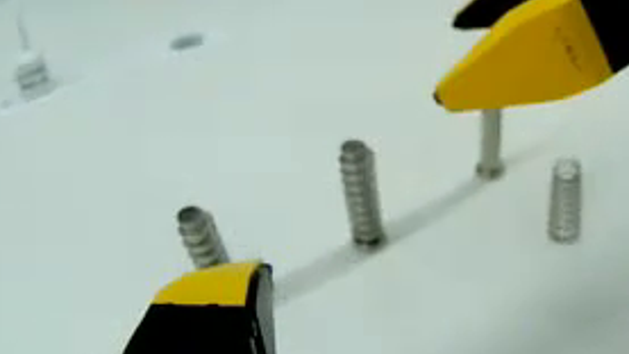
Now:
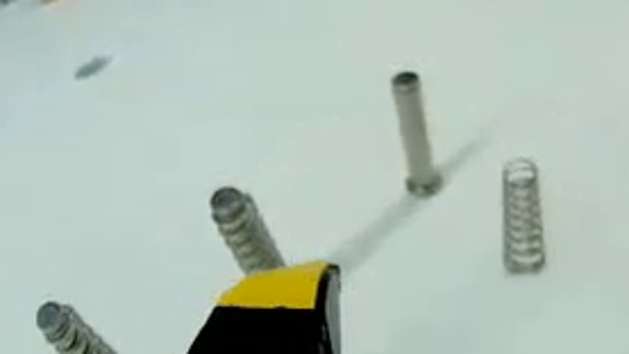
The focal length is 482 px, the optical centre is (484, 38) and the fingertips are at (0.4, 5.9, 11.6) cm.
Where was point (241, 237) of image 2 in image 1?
[357, 187]
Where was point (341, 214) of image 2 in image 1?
[421, 185]
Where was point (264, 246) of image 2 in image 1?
[371, 199]
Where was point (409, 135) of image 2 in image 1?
[489, 127]
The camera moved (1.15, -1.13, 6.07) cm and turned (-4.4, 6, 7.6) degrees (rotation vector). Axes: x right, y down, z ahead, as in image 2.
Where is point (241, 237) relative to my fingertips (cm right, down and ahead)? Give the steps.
Match in image 1: (357, 187)
Lens distortion: too large to triangulate
Estimated depth ≈ 13.0 cm
Right of the camera ≈ -7.7 cm
Down from the camera ≈ 6.3 cm
Offset = (right, down, depth) - fingertips = (-7.7, 6.3, 13.0) - (0.4, 5.9, 11.6) = (-8.1, 0.4, 1.4) cm
Is that point where the fingertips would close? no
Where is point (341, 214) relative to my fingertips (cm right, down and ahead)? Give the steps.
Match in image 1: (421, 185)
Lens distortion: too large to triangulate
Estimated depth ≈ 19.7 cm
Right of the camera ≈ -6.3 cm
Down from the camera ≈ 7.8 cm
Offset = (right, down, depth) - fingertips = (-6.3, 7.8, 19.7) - (0.4, 5.9, 11.6) = (-6.7, 1.9, 8.1) cm
Is that point where the fingertips would close? no
